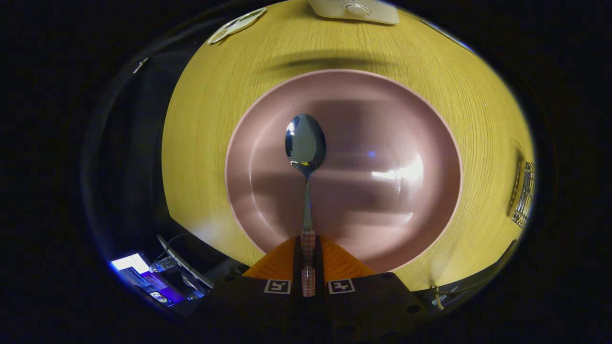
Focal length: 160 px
i need the depth for the spot at (394, 166)
(a) 0.12 m (b) 0.38 m (c) 0.21 m (d) 0.06 m
a
i need the depth for the pink plate at (382, 229)
(a) 0.56 m (b) 1.18 m (c) 0.13 m (d) 0.27 m
c
i need the depth for the spoon at (306, 143)
(a) 0.13 m (b) 0.27 m
a
i need the depth for the spot at (214, 193)
(a) 0.20 m (b) 0.37 m
a
i need the depth for the spot at (250, 215)
(a) 0.15 m (b) 0.30 m (c) 0.11 m (d) 0.21 m
a
i need the depth for the spot at (304, 166)
(a) 0.14 m (b) 0.25 m
a
Is the spot at (335, 139) at less than 0.056 m from the camera?
(a) No (b) Yes
a
Roughly how much farther back than the spot at (420, 209) is the spot at (187, 133)?
(a) 0.14 m (b) 0.09 m
b
